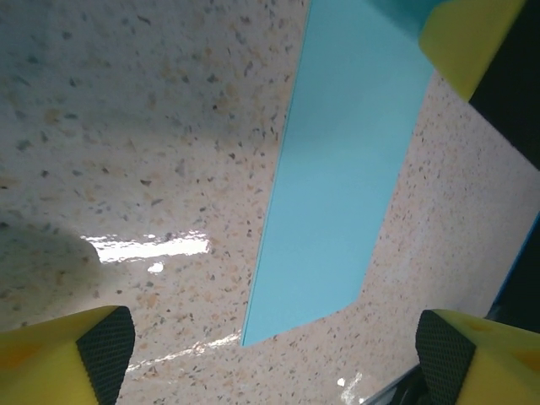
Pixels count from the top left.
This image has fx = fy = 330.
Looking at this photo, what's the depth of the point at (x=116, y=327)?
8.4 cm from the camera.
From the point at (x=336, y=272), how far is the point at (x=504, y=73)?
Roughly 12.7 cm in a straight line.
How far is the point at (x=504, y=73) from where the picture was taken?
Somewhere near 9.6 cm.
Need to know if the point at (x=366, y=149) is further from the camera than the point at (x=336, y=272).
No
